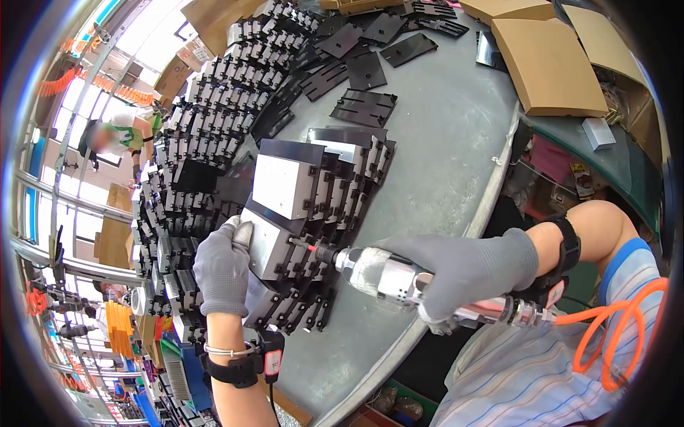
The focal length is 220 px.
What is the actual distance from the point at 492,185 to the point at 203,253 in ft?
1.350

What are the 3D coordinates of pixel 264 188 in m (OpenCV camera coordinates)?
(-0.096, -0.029, 0.257)

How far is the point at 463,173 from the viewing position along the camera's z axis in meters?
0.309

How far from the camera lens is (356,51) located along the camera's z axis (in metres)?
0.467

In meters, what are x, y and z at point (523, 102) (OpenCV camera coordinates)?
(0.338, -0.206, 0.260)

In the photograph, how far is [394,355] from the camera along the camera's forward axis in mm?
295

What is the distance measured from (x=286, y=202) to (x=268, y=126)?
0.391 metres

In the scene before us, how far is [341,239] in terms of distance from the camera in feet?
1.071

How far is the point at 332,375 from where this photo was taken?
321 millimetres

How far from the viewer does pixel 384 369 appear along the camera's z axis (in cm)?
29.3

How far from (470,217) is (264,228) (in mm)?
293

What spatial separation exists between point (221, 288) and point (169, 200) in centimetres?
47.8

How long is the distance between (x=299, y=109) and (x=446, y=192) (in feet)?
1.365

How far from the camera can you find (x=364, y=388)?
0.974ft

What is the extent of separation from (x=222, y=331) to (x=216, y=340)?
0.045 ft

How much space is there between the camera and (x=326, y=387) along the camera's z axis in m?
0.319

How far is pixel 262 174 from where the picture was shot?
261 millimetres

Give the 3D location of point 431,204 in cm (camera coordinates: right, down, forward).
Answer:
(14.0, -1.2, 32.2)
